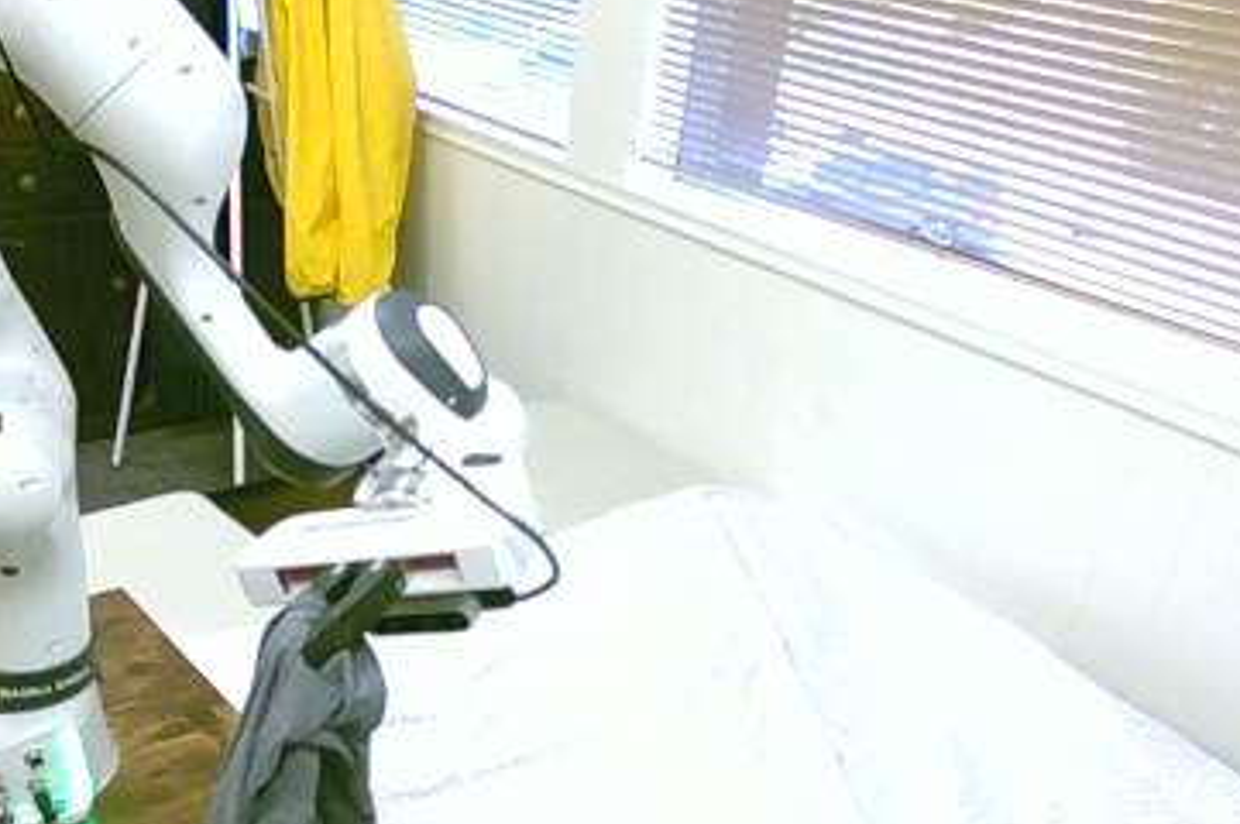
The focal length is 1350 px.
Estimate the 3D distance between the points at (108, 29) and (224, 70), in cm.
7.7
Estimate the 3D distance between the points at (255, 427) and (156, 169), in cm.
19.9
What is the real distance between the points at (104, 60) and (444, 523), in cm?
36.0
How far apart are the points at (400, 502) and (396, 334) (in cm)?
12.1
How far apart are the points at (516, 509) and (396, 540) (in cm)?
8.1
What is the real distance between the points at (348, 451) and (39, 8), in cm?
35.1
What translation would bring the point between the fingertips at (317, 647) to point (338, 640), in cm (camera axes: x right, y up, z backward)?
1.1, 0.4, -0.7
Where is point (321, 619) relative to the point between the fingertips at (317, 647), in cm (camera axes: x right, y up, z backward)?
0.1, 1.6, -0.6
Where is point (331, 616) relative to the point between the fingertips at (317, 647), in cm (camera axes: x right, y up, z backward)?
0.7, 1.8, -0.6
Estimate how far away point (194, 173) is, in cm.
89.3
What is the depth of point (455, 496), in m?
0.901
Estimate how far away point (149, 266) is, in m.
0.956
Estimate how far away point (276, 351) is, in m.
1.026
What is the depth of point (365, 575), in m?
0.847
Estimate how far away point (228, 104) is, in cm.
88.5
